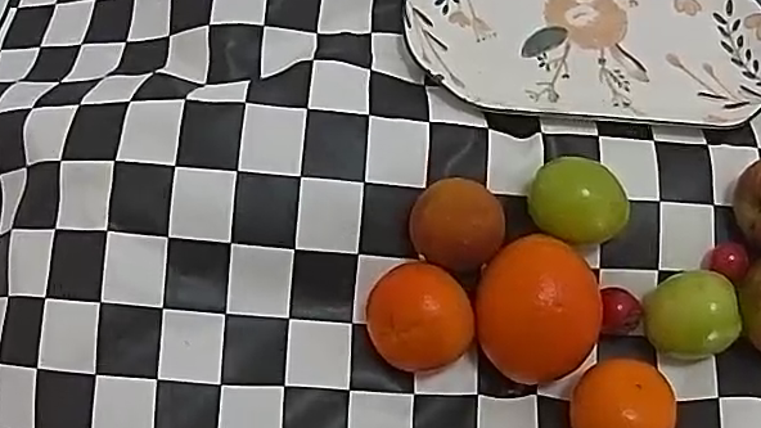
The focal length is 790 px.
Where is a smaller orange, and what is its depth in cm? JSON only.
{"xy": [422, 314], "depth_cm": 45.0}
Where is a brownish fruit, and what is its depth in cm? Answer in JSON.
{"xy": [455, 224], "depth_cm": 46.1}
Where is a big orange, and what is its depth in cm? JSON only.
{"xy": [539, 309], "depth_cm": 44.6}
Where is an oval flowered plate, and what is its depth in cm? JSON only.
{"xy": [590, 39], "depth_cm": 55.9}
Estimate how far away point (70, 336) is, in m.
0.456
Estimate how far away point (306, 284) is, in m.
0.476
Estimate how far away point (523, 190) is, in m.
0.494
